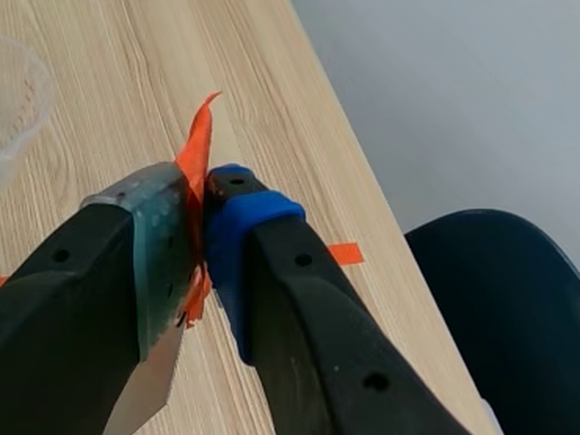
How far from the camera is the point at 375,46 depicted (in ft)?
3.325

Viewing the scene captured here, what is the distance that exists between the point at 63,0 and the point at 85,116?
132mm

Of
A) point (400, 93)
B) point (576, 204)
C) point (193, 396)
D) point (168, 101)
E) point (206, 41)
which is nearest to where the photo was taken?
point (193, 396)

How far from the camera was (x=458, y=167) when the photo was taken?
1171 mm

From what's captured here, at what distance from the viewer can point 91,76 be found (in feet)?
1.650

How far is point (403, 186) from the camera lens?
123.4 cm

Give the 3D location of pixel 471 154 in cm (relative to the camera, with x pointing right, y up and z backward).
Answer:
(33.2, 11.7, -114.3)

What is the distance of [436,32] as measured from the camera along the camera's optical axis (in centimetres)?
97.5

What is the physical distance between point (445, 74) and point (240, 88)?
21.59 inches

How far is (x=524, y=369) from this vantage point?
0.569m

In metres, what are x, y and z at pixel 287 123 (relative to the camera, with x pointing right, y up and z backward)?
(-0.003, 0.093, -0.600)

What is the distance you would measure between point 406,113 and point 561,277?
58.0 cm

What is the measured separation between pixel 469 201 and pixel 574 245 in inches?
9.41

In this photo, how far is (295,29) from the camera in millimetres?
690

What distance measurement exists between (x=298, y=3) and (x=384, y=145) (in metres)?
0.324

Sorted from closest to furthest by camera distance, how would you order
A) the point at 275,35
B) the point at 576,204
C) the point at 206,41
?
the point at 206,41 < the point at 275,35 < the point at 576,204

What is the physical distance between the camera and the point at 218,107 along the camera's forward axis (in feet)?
1.843

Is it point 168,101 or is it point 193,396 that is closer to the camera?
point 193,396

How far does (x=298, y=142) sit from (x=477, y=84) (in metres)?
0.553

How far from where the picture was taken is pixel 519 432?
56.1 cm

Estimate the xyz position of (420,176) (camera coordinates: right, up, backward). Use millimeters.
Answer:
(253, 81, -1206)

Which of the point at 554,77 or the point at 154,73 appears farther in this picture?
the point at 554,77

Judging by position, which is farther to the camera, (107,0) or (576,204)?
(576,204)
